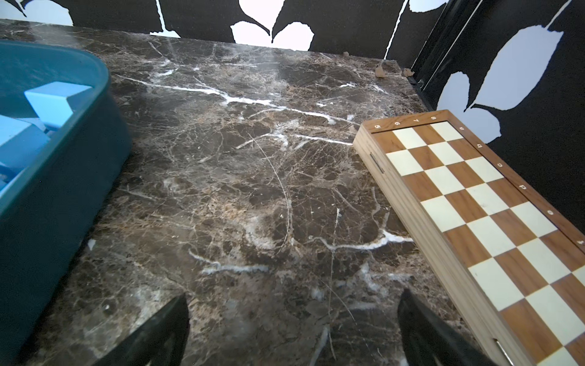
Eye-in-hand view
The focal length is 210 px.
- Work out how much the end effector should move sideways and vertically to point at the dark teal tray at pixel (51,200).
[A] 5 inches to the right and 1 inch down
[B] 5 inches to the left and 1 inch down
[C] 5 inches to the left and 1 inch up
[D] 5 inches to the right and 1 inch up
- C
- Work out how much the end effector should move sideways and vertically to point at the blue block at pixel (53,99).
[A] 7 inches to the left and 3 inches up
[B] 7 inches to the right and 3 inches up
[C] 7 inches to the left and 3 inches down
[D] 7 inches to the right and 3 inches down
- A
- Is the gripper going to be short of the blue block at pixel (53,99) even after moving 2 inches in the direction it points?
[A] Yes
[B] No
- A
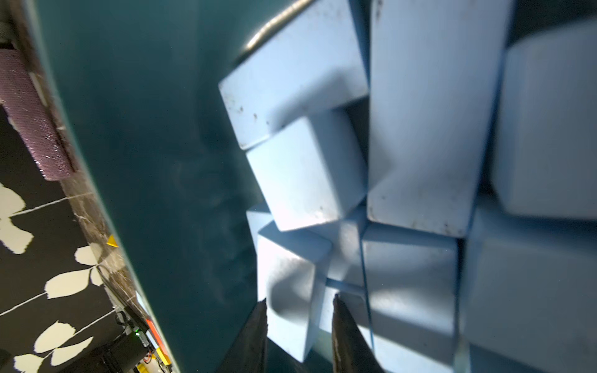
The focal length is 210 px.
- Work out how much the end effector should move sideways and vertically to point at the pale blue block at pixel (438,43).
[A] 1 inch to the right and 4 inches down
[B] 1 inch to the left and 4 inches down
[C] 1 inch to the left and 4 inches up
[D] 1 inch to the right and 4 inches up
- D
